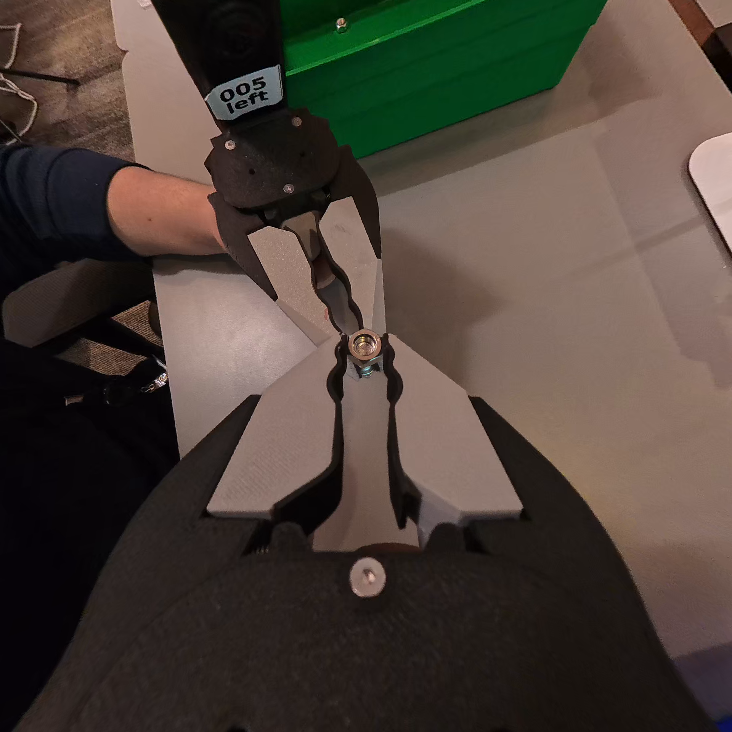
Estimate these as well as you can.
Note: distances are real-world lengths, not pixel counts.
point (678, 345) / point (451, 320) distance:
18 cm.
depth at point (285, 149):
18 cm.
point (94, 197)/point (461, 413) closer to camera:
Point (461, 413).
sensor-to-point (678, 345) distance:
25 cm.
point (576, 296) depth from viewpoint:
27 cm.
